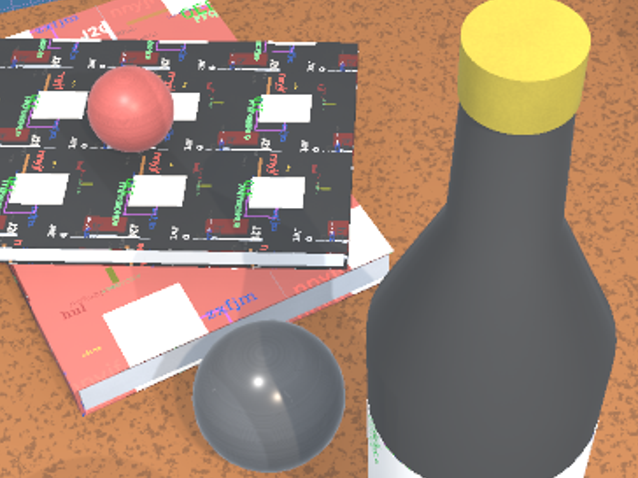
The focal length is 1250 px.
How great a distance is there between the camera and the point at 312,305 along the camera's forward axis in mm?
615

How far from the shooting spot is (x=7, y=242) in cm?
60.8

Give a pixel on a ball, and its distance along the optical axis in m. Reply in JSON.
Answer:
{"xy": [130, 109], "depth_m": 0.612}

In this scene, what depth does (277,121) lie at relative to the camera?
25.74 inches

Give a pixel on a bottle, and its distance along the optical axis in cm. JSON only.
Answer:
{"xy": [488, 359], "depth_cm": 34.4}

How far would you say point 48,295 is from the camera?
0.60 m

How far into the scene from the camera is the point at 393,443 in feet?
1.27

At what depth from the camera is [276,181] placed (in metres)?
0.63

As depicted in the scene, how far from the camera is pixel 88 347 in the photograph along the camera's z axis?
0.58m
